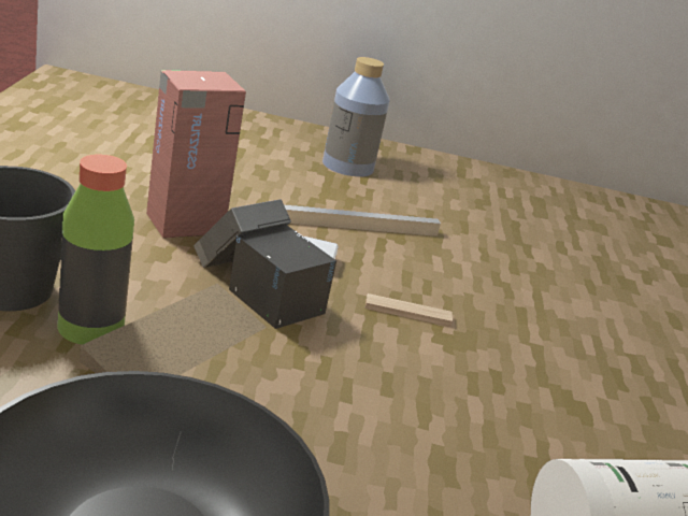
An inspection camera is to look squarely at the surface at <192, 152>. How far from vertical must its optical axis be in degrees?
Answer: 90 deg
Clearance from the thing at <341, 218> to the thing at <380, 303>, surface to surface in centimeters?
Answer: 13 cm
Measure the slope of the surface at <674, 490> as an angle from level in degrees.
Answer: 17 deg
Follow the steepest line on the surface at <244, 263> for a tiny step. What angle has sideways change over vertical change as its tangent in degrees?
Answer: 0 deg
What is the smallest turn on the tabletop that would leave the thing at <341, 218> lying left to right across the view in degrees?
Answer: 11 deg
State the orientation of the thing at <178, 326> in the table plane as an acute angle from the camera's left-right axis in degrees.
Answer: 55 deg
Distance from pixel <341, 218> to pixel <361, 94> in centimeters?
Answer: 17 cm
